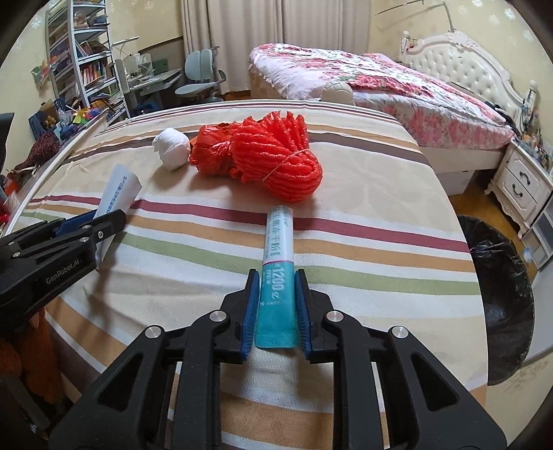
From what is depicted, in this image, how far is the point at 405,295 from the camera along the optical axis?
11.5cm

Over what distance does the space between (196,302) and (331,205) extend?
12.4 cm

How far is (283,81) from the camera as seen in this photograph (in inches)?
25.81

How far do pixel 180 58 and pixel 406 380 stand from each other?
306.4 cm

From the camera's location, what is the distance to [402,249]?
14.0cm

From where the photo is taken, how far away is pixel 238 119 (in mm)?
304

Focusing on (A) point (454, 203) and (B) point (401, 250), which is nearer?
(B) point (401, 250)

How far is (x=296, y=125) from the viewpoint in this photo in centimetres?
14.8

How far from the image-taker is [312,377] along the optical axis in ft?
0.29

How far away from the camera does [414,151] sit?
24.1 cm

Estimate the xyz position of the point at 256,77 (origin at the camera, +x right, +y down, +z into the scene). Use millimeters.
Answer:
(-180, -1268, 1538)

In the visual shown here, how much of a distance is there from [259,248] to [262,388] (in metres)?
0.09

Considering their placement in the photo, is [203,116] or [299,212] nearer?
[299,212]

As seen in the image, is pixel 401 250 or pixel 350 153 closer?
pixel 401 250

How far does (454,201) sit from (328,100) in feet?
3.97

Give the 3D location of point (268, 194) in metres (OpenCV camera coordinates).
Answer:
(-0.007, -0.025, 0.181)

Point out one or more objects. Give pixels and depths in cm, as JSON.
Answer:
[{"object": "striped tabletop", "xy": [380, 214], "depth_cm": 16.3}, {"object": "teal-and-white sachet", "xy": [279, 262], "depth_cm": 12.0}]

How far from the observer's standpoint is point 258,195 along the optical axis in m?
0.18
